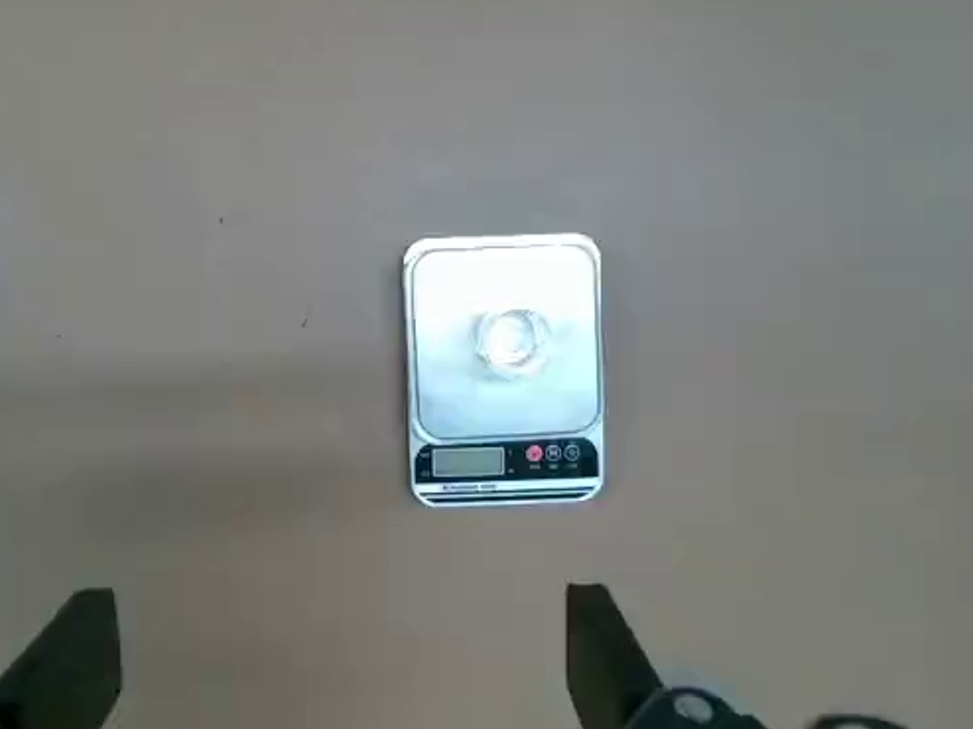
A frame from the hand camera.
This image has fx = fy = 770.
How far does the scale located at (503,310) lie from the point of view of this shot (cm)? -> 55.7
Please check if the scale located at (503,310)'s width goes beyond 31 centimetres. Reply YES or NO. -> NO
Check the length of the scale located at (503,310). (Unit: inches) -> 7.9
